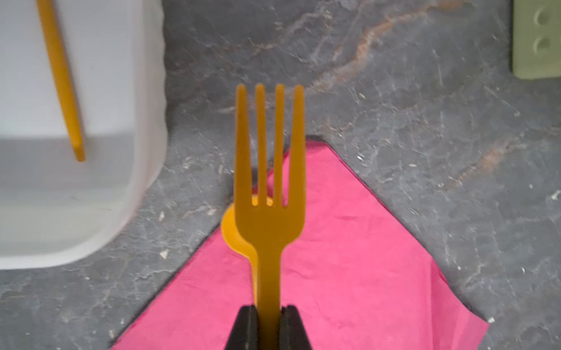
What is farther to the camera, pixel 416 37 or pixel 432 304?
pixel 432 304

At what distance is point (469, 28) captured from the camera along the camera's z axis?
18.5 cm

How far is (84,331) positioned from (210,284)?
9.3 cm

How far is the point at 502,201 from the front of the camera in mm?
206

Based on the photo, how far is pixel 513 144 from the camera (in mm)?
200

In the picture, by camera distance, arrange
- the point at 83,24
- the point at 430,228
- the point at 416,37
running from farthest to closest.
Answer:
the point at 430,228
the point at 416,37
the point at 83,24

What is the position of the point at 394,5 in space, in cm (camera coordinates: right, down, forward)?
(7.1, -10.0, 17.8)

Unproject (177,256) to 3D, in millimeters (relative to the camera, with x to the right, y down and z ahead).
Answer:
(-70, 51, 190)

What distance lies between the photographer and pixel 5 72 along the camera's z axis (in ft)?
0.525

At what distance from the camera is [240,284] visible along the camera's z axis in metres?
0.194

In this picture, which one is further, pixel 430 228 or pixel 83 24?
pixel 430 228

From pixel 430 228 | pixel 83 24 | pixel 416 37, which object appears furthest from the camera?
pixel 430 228

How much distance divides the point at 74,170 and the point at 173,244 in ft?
0.249

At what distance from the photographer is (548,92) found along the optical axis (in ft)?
0.645

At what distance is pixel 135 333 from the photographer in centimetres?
19.3

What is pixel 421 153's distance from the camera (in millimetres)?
195

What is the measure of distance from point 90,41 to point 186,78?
6.0 centimetres

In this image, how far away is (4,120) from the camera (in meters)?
0.164

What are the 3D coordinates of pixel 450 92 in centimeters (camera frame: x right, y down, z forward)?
(11.1, -5.1, 19.0)

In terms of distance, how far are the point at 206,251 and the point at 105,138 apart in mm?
93

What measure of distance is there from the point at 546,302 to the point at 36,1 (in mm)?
388

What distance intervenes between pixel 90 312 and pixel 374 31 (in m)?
0.256
